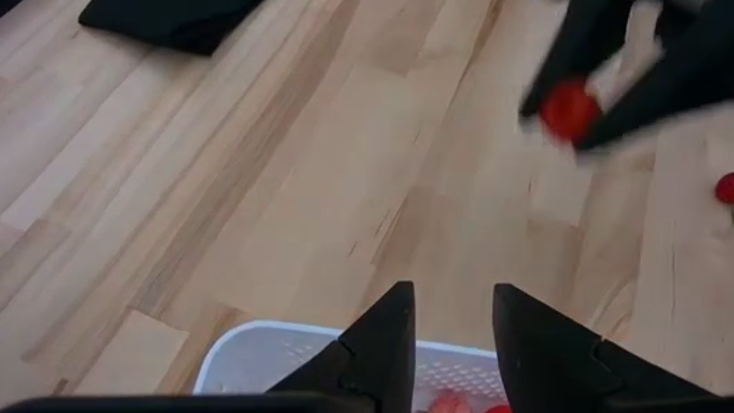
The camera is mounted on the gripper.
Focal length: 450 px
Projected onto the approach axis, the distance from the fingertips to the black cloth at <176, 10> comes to 332 millimeters.
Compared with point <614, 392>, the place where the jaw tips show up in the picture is higher.
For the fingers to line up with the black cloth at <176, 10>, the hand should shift 217 millimeters to the left.
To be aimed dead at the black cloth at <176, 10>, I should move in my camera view up.
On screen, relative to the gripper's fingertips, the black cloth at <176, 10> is higher.
